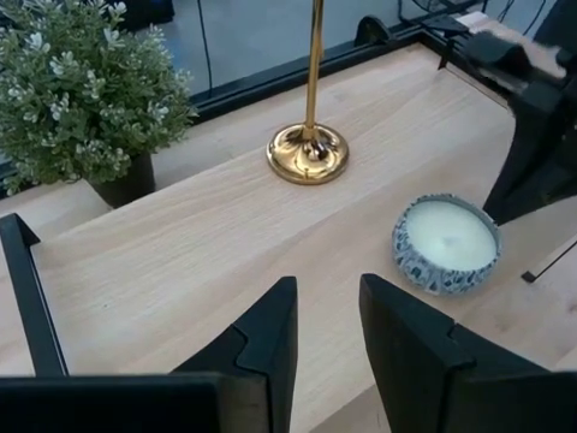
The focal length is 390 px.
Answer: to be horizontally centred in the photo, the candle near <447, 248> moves left.
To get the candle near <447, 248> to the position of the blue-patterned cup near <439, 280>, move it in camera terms 0.9 cm left, 1.8 cm down and 0.9 cm back.
